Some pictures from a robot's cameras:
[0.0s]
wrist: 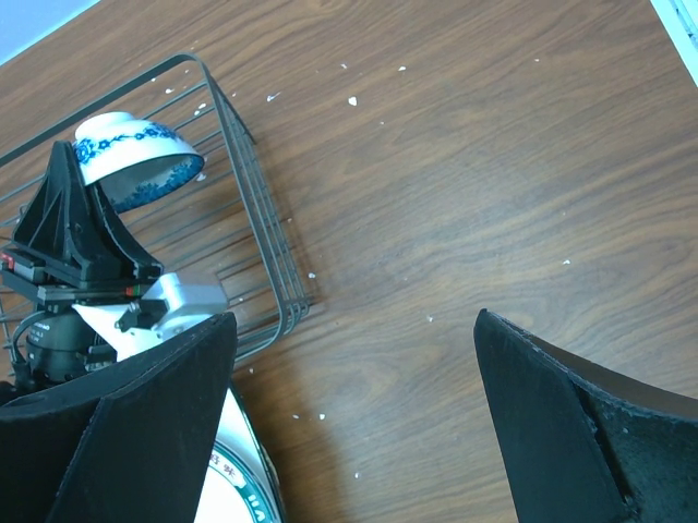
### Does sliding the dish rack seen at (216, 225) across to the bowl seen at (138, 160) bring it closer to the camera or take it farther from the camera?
Closer.

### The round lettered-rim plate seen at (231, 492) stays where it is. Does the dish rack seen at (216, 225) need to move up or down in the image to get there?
Down.

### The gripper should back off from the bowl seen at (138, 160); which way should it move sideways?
Right.

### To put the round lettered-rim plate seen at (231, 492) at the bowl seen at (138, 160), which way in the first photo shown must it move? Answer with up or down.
Up.

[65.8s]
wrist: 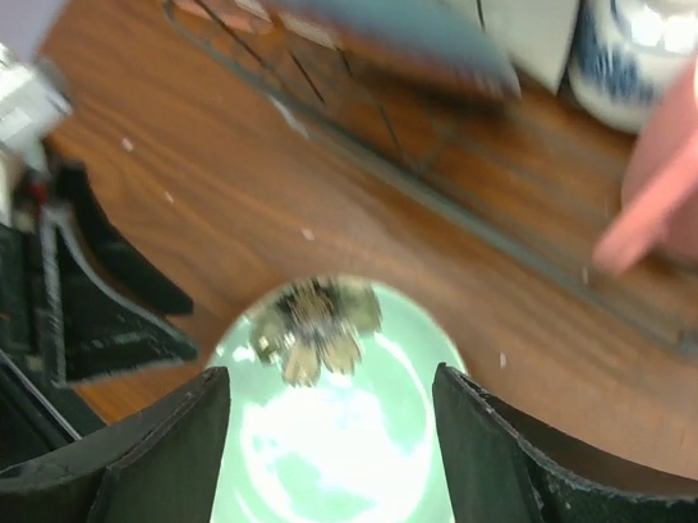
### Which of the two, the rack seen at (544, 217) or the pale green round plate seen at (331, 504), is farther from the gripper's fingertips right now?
The rack.

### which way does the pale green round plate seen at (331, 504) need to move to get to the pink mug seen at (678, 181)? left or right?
Right.

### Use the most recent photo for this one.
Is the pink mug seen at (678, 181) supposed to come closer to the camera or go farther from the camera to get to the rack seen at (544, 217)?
Farther.

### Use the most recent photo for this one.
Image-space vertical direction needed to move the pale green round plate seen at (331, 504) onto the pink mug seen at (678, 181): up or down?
Up.

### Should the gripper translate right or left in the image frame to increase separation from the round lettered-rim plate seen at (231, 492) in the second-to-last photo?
Right.

